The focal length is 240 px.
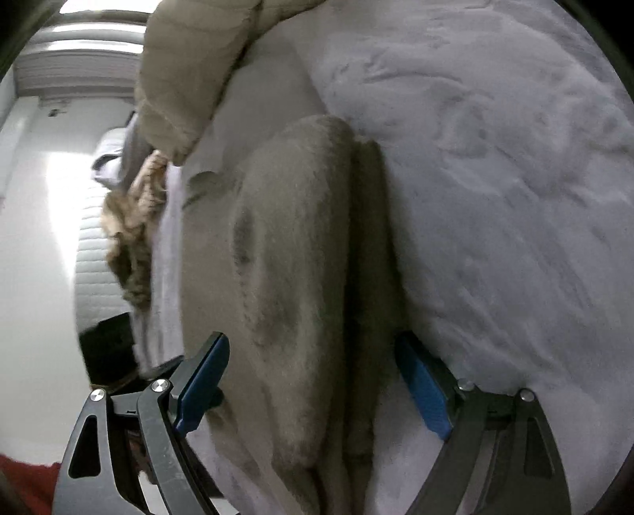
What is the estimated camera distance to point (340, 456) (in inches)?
3.55

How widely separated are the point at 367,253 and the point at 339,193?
0.025m

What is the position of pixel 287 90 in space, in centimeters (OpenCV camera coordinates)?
(-1.9, -13.5, 14.6)

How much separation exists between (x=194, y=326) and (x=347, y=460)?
0.517 ft

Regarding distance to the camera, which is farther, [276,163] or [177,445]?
[276,163]

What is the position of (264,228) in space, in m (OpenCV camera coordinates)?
(-0.020, -0.017, 0.100)

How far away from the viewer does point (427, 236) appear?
7.9 cm

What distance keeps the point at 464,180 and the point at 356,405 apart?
10.0 centimetres

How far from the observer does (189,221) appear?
207 mm

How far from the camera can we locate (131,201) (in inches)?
22.87

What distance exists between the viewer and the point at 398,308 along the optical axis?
91mm

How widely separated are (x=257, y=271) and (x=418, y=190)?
0.243 ft

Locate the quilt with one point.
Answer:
(190, 67)

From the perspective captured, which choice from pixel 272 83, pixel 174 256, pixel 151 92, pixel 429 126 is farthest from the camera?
pixel 174 256

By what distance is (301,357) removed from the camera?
0.087 m

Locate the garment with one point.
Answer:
(289, 258)

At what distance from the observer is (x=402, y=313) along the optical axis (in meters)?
0.090

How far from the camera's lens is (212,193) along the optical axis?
0.193 metres

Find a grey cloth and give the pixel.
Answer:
[108, 162]

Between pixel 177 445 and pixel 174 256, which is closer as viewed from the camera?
pixel 177 445
